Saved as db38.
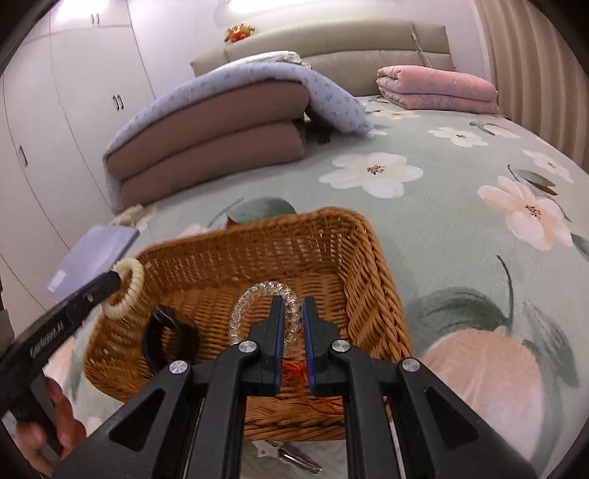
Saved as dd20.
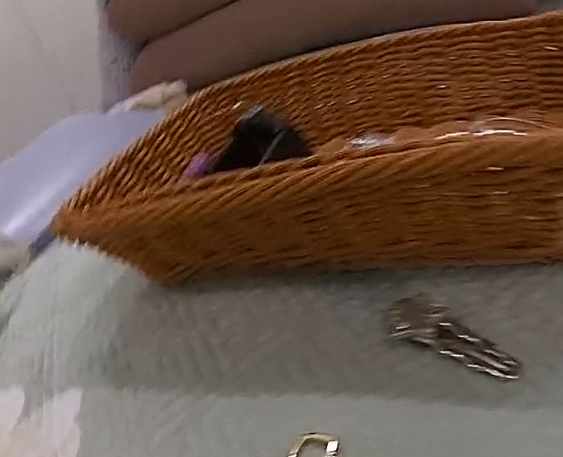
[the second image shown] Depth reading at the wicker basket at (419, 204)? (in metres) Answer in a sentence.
That's 0.182 m.
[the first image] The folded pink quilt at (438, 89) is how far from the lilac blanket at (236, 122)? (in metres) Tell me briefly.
About 0.944 m apart.
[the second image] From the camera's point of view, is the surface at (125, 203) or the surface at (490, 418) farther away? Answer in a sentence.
The surface at (125, 203) sits farther back.
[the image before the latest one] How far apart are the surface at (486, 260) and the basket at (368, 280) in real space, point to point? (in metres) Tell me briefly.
Just about 0.170 m.
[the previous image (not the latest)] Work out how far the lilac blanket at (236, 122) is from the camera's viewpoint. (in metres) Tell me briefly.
0.476 m or so.
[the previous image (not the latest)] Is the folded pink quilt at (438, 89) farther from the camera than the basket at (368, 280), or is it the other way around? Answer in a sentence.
The folded pink quilt is deeper.
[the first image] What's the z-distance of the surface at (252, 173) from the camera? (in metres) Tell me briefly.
Around 0.530 m.
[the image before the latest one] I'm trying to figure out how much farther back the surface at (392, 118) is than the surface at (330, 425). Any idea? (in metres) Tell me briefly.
Estimated 0.618 m.
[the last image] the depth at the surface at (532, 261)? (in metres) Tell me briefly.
About 0.189 m.
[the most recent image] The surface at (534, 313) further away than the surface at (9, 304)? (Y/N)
N
